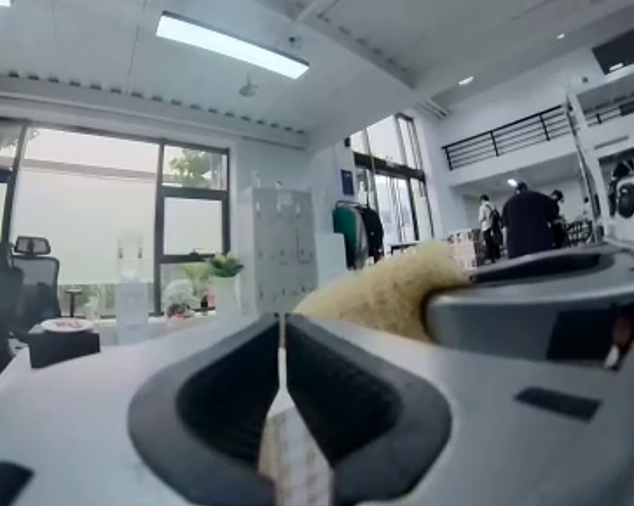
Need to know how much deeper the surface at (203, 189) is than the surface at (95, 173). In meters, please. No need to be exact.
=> 0.9 meters.
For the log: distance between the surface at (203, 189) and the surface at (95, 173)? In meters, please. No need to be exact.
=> 1.4 meters.
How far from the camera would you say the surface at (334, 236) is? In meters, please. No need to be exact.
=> 3.6 meters.
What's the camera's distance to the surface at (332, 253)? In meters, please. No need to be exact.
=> 3.5 meters.
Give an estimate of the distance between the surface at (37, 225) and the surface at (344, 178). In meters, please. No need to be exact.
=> 4.5 meters.
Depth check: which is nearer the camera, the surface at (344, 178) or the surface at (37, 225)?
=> The surface at (37, 225).
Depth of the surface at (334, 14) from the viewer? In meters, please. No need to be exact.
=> 1.5 meters.
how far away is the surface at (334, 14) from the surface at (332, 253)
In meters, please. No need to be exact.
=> 2.7 meters.
